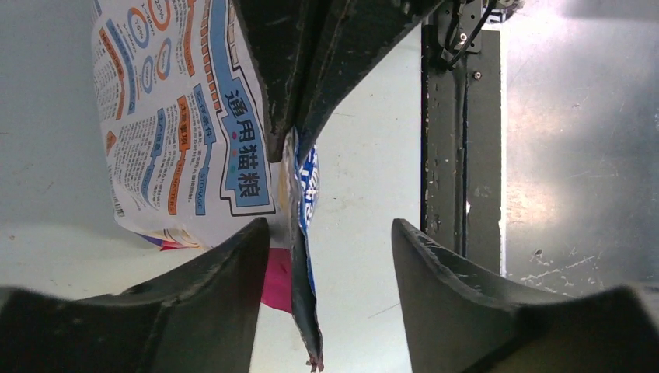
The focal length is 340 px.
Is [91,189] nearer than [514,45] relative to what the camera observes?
Yes

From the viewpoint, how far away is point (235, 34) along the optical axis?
16.7 centimetres

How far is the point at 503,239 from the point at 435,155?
6.24 inches

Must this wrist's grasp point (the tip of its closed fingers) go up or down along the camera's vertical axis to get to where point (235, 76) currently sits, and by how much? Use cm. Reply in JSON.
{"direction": "up", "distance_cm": 7.4}

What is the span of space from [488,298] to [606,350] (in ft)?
0.096

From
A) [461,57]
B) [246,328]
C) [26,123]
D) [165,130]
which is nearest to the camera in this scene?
[246,328]

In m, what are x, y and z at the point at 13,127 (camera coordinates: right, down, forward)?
(-0.320, -0.061, 0.333)

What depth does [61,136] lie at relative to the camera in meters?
0.343

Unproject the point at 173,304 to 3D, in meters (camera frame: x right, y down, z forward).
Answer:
(-0.029, 0.022, 0.062)

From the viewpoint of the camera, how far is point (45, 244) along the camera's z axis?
1.108 feet

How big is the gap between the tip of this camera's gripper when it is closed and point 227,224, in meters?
0.056

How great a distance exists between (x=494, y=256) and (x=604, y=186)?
0.232 metres

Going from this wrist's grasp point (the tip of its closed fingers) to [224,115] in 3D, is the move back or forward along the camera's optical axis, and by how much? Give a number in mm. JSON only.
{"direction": "forward", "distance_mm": 27}

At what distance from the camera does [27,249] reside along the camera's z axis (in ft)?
1.095

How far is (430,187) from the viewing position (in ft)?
1.470

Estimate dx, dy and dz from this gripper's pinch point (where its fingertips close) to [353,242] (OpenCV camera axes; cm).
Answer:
(3.0, 5.1, 27.2)

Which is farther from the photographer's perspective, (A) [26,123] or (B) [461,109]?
(B) [461,109]

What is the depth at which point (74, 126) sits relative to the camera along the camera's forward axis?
0.346 m

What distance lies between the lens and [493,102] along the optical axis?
18.67 inches

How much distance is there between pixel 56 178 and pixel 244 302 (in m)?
0.349

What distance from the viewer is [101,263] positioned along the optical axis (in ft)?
1.148

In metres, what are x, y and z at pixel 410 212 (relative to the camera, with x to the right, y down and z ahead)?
(0.104, 0.033, 0.442)

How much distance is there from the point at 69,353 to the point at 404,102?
17.44 inches

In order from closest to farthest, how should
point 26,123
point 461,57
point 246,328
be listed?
point 246,328 → point 26,123 → point 461,57

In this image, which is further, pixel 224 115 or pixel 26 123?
pixel 26 123

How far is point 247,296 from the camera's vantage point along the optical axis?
0.371 ft

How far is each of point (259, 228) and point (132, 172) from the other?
0.513ft
